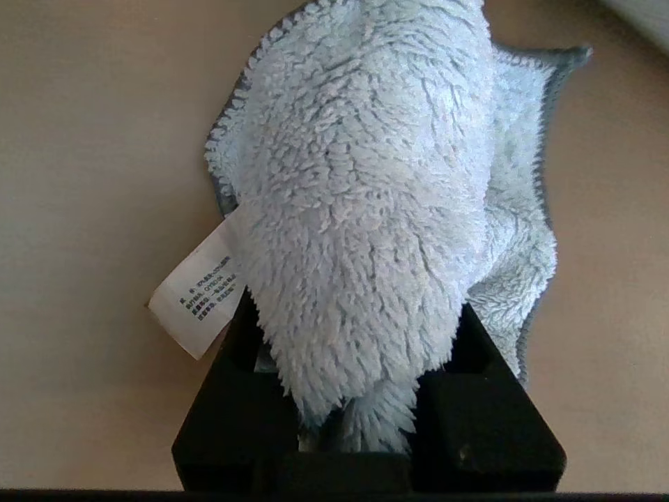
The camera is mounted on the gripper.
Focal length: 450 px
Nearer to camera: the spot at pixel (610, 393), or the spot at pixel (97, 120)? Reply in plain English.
The spot at pixel (97, 120), by the look of it.
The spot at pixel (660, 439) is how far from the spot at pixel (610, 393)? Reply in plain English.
~0.046 m
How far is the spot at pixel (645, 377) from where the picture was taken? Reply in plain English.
The camera is 0.251 m from the spot at pixel (645, 377).
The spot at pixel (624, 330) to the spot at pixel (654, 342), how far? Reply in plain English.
The distance is about 0.022 m.
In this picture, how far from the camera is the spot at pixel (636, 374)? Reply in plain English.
0.248 m.
